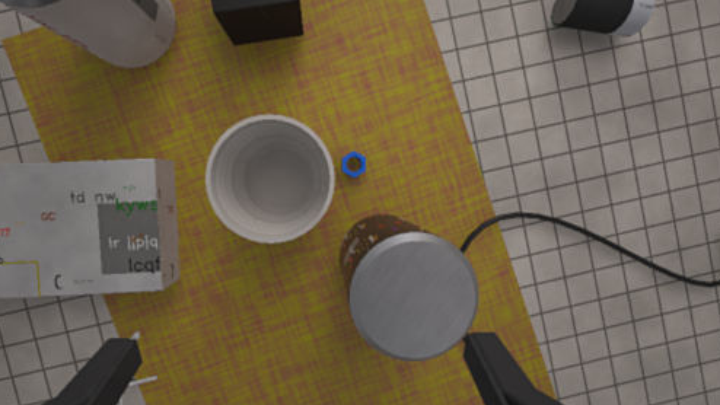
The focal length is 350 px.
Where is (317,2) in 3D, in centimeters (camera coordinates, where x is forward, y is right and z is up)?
(28.6, -3.8, 16.8)

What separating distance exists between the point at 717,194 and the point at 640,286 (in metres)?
0.107

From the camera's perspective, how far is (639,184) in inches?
13.14

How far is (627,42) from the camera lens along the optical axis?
0.323 m

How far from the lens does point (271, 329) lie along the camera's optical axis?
0.988 feet

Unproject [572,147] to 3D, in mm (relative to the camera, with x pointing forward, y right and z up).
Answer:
(324, 183, 49)

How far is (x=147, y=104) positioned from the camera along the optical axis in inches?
10.83

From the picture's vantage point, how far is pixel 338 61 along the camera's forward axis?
292 millimetres

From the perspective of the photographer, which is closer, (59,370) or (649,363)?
(59,370)

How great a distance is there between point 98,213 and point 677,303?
495 mm

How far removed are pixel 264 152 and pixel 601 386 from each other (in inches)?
14.41

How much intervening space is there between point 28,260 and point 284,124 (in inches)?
8.51

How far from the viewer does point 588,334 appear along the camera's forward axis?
1.109 feet

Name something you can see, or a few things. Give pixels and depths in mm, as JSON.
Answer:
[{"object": "can", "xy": [407, 287], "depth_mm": 198}, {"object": "battery", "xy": [602, 9], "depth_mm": 286}, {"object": "cup", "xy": [270, 178], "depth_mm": 288}, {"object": "nut", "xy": [362, 163], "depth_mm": 290}, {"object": "box", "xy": [38, 229], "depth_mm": 238}]

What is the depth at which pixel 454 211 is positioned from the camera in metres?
0.313

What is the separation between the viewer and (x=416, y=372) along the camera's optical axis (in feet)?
1.048
